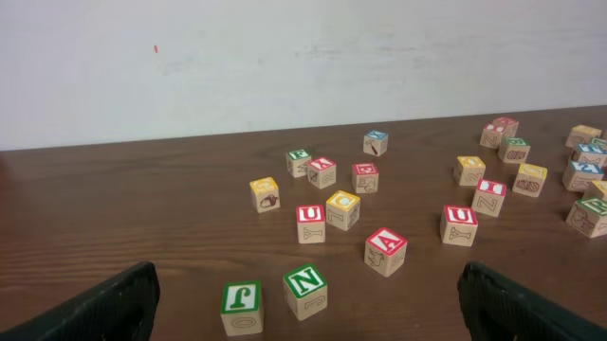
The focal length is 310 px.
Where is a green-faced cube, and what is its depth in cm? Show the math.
Position in the image: (304, 283)
Opposite edges: (295, 269), (316, 311)
Span in pixels = √((316 - 295)² + (311 - 269)²) = 47 px
True span ≈ 4.0 cm
Distance from the camera = focal length · true span / span in pixels = 310 · 4.0 / 47 = 26.4 cm
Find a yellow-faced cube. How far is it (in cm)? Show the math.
Position in the image: (469, 170)
Opposite edges: (469, 156), (469, 185)
Span in pixels = 185 - 156 = 29 px
True span ≈ 3.9 cm
Distance from the camera = focal length · true span / span in pixels = 310 · 3.9 / 29 = 41.7 cm
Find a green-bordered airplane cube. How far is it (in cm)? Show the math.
Position in the image: (586, 218)
Opposite edges: (586, 199), (586, 235)
Span in pixels = 235 - 199 = 36 px
True span ≈ 3.9 cm
Distance from the camera = focal length · true span / span in pixels = 310 · 3.9 / 36 = 33.6 cm
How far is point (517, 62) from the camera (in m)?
0.597
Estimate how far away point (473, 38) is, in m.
0.567
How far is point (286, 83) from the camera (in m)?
0.579
